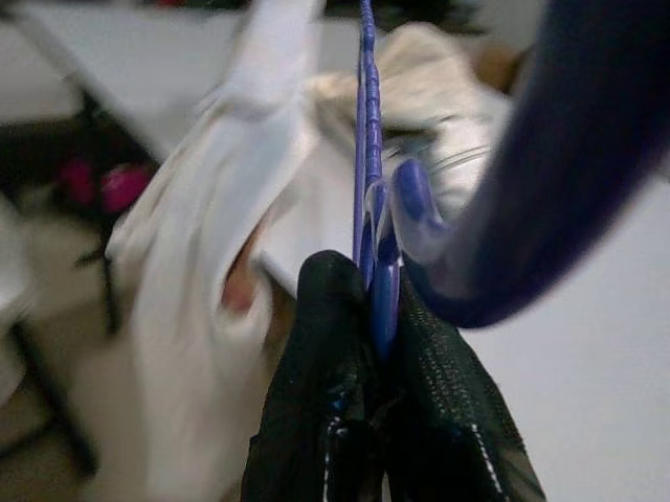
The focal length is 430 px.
<question>Length of the straight line joining the spot at pixel (x=404, y=147) and the spot at pixel (x=379, y=334) (inches)?</question>
<answer>14</answer>
<question>How far back from the lens is the spot at pixel (x=336, y=283) (inches)?</question>
<answer>3</answer>
<question>What depth does the camera see the spot at pixel (x=379, y=334) at (inches)?</question>
<answer>3</answer>
<question>Find out if the spot at pixel (x=404, y=147) is farther than 7.1 inches from the camera
(Y/N)</question>
<answer>Y</answer>
